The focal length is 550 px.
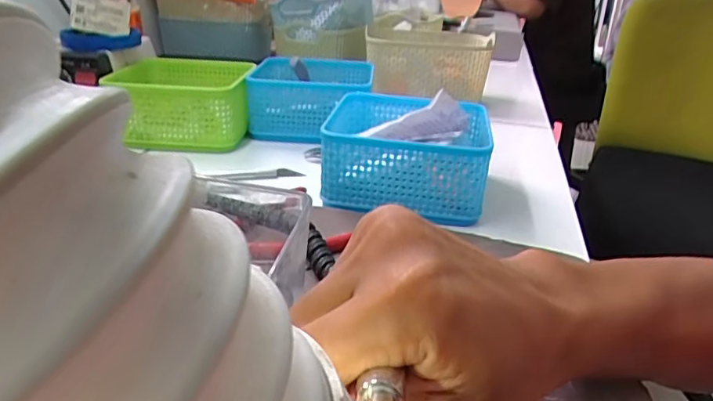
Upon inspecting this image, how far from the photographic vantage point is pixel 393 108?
0.515 m

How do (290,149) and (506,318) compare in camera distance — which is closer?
(506,318)

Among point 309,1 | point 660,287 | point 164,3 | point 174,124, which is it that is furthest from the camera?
point 164,3

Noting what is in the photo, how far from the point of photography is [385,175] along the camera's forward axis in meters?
0.408

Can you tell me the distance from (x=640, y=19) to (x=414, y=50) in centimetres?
88.3

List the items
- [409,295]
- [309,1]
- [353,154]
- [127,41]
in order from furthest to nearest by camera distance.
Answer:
[309,1]
[127,41]
[353,154]
[409,295]

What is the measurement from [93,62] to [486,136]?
15.01 inches

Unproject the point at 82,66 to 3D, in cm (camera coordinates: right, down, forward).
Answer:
(-26.1, -12.7, 52.2)

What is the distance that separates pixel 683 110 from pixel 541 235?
1.019m

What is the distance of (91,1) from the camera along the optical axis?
20.72 inches

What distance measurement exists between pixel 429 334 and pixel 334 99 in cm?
41.6

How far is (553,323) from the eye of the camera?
7.88 inches

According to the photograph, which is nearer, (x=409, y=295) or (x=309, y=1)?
(x=409, y=295)

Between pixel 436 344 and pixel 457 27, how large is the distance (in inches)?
50.84

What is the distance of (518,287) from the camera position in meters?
0.194

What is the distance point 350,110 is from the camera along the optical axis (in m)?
0.516

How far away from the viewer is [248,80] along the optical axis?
543 mm

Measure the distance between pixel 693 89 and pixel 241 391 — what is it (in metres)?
1.476

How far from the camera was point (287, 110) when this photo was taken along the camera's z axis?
21.77 inches

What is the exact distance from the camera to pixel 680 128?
1.296 meters

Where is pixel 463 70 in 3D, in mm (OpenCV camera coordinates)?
(134, -163, 686)

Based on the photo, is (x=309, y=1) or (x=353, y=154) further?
(x=309, y=1)

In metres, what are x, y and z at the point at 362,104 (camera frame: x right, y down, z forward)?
(0.006, -0.091, 0.516)
